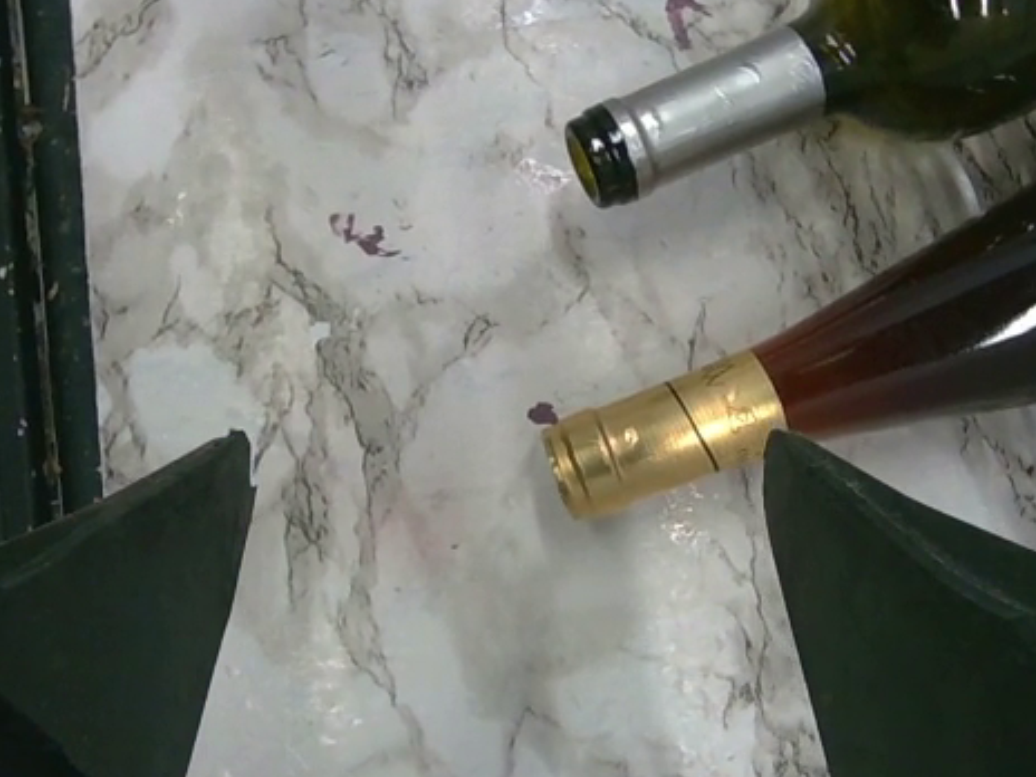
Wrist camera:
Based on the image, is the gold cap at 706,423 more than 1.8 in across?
nope
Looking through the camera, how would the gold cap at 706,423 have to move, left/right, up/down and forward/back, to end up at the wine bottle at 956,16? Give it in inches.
right by 2.7, up by 4.3, forward by 0.0
